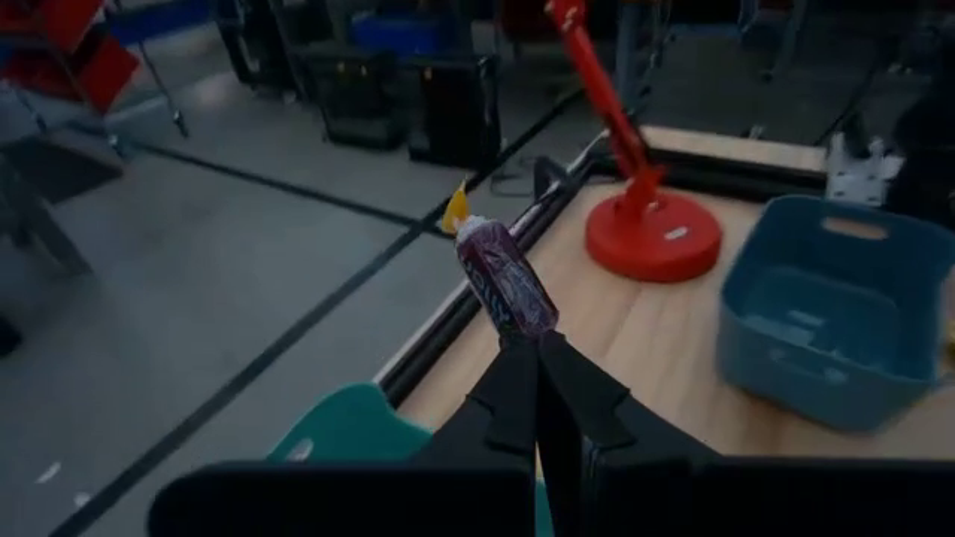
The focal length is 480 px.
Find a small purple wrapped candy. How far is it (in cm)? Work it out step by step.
Pixel: (505, 276)
Opposite edges: (474, 291), (527, 259)
Apparent span = sqrt((527 - 474)^2 + (291 - 259)^2) = 62 px
Real span: about 1.4 cm
Distance from the camera = focal length * real span / apparent span = 480 * 1.4 / 62 = 10.8 cm
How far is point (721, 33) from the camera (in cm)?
369.7
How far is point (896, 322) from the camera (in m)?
0.413
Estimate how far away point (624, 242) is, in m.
0.515
